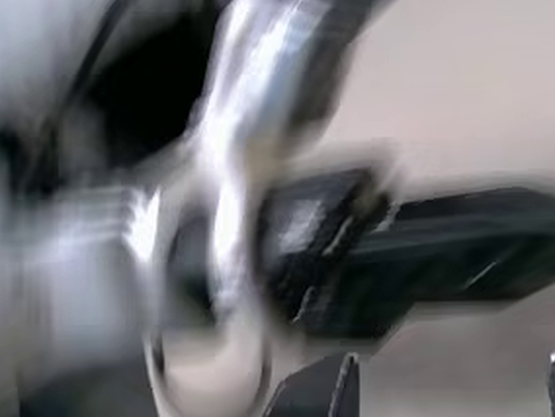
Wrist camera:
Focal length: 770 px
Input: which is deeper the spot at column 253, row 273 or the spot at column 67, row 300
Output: My answer is the spot at column 67, row 300.
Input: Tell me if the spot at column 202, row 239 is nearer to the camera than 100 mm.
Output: No.
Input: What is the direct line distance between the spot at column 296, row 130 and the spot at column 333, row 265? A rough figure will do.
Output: Looks like 49 mm.
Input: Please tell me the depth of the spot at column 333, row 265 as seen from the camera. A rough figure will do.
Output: 230 mm or so.
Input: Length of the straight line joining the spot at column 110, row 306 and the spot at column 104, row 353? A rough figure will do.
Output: Close to 22 mm.
